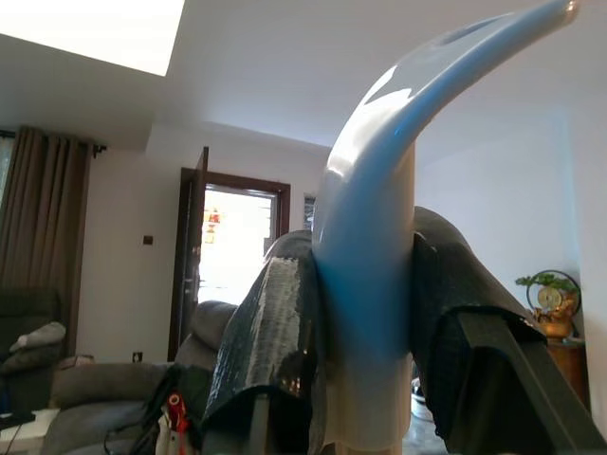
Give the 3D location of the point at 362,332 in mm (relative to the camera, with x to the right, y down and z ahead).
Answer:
(13, 23, 80)

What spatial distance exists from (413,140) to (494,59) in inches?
0.66

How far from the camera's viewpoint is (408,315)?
7.9 cm

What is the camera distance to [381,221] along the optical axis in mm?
70

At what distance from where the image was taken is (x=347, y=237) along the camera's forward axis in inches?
2.78

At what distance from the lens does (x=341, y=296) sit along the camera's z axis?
0.077 metres

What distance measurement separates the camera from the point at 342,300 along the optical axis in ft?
0.254

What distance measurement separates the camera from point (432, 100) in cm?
6.2

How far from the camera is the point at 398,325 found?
80 mm

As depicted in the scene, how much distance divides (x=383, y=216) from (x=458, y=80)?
2.5 cm

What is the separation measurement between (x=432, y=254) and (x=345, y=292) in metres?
0.018

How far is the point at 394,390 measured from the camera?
8.3 cm

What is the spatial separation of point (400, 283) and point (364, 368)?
0.022 metres

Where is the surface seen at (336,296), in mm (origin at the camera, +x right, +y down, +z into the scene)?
(7, 15, 77)

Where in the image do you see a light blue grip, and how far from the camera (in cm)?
(365, 285), 7.5 cm
